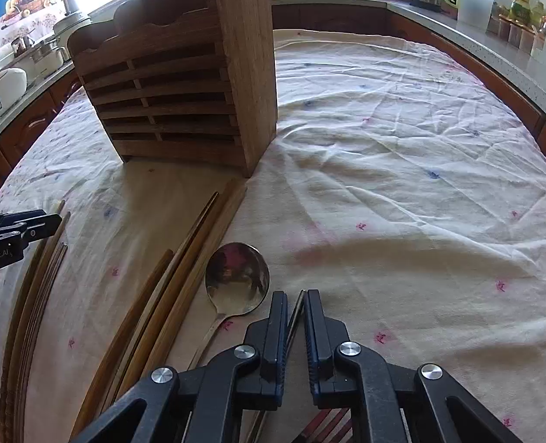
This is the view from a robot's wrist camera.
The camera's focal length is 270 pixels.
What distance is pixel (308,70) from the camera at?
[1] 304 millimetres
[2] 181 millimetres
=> [1]
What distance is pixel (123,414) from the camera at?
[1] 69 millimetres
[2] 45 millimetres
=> [2]
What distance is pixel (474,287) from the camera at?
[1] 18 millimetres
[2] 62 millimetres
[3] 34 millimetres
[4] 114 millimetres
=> [4]
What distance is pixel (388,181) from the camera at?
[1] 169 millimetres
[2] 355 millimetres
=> [1]
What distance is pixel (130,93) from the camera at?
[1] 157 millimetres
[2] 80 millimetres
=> [1]
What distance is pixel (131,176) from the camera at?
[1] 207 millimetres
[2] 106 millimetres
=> [1]
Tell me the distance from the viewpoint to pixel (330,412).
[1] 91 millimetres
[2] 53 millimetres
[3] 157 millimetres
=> [1]
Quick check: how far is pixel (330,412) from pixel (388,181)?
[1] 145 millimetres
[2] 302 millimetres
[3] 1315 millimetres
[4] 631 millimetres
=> [1]
